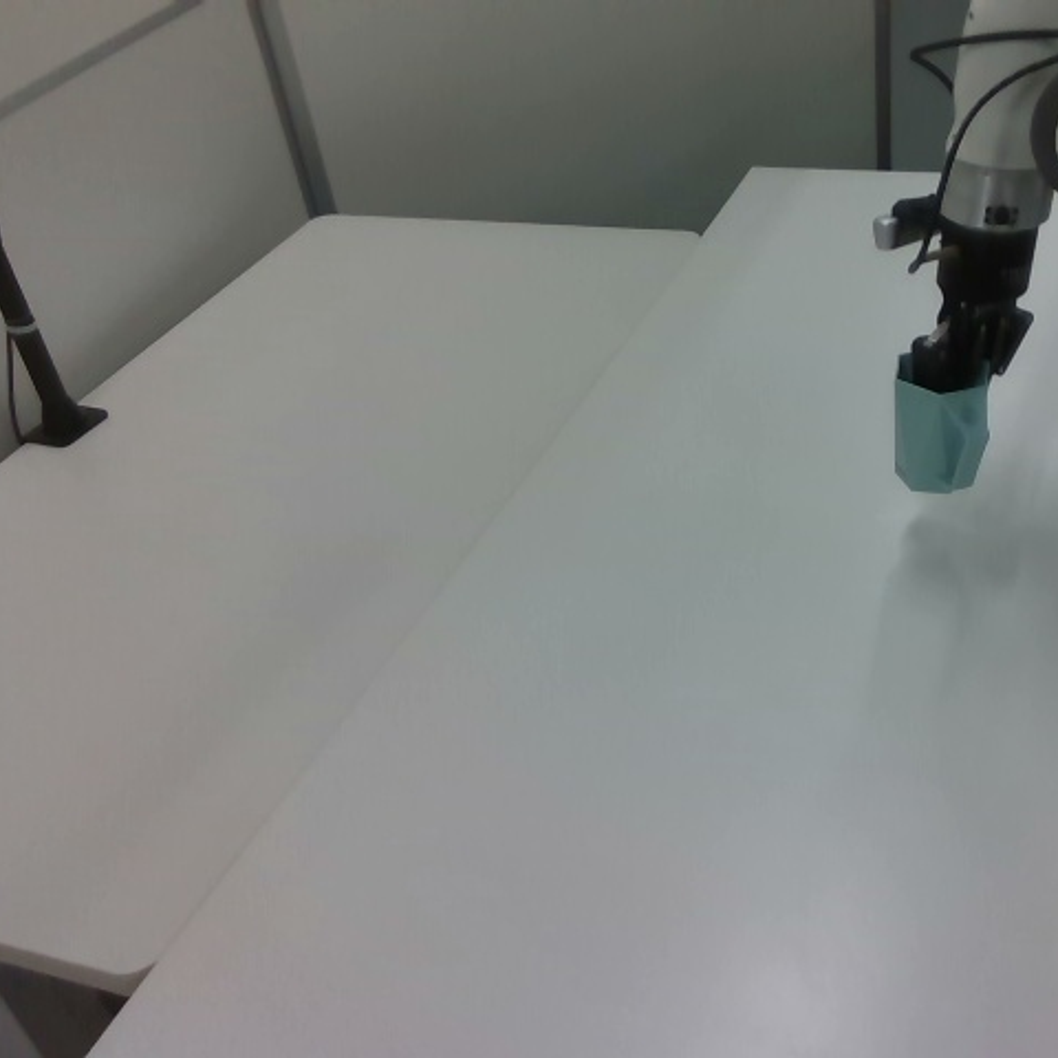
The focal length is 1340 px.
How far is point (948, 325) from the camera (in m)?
1.087
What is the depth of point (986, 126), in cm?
100.0
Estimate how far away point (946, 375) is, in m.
1.102
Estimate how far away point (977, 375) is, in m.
1.146
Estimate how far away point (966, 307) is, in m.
1.081
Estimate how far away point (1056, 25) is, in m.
0.958
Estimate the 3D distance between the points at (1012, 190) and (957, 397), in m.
0.189
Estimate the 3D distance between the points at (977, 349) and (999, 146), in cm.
17.2
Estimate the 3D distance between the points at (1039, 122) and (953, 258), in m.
0.167
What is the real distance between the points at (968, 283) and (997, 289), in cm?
2.3
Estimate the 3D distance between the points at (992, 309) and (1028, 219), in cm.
9.5
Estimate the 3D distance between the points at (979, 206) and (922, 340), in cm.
11.7
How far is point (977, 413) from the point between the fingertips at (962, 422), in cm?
1.6
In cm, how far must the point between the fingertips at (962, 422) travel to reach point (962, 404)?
2.8
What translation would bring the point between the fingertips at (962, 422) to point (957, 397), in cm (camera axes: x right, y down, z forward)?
-1.0, -1.8, -3.2
